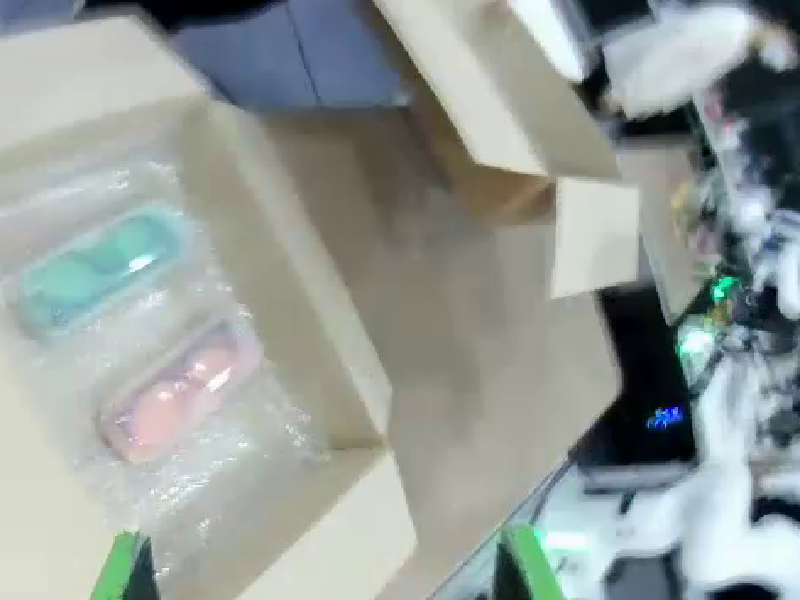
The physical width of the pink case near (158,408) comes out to 6.1 cm.
